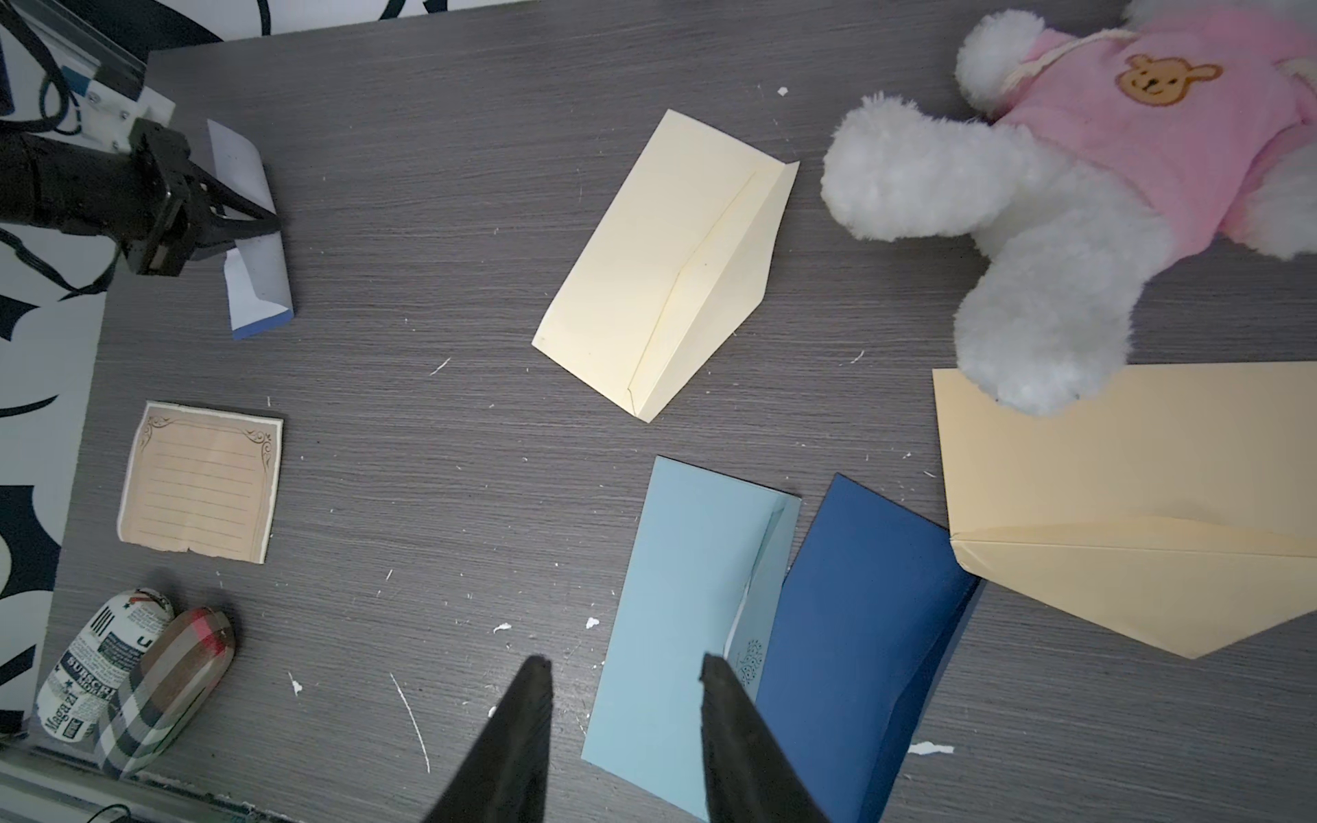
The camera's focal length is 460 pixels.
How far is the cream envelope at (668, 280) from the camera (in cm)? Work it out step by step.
Physical span ≈ 22.1 cm
Edges: (601, 393), (749, 146)
Apparent span = √((749 − 601)² + (393 − 146)²) = 288 px
Distance = focal length × physical span ÷ apparent span = 460 × 22.1 ÷ 288 = 35.3 cm
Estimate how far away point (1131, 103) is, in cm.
24.4
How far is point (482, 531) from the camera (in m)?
0.384
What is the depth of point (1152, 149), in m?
0.234
